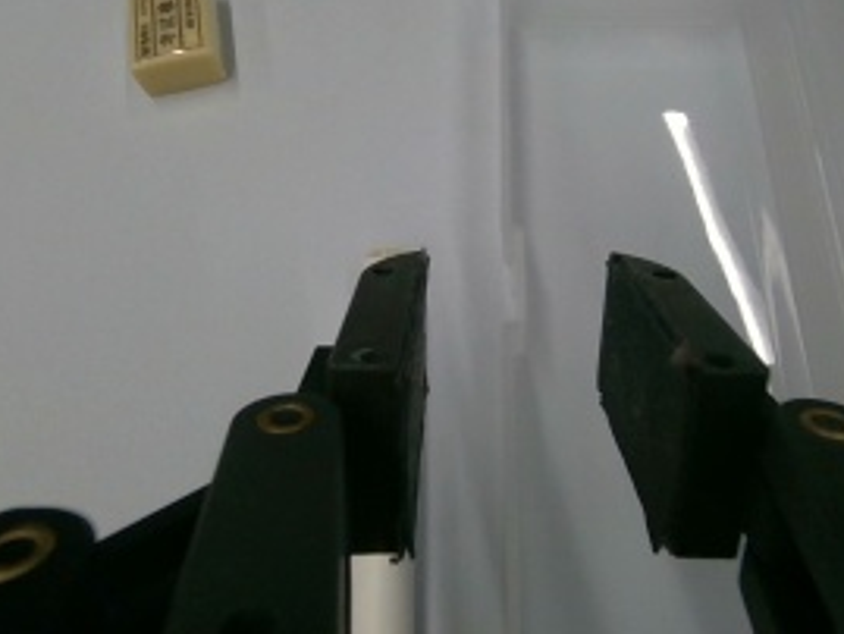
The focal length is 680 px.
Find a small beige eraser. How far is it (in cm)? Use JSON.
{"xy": [174, 29], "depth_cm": 18.5}
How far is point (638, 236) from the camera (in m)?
0.167
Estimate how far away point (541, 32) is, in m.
0.194
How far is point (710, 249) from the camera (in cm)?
16.5
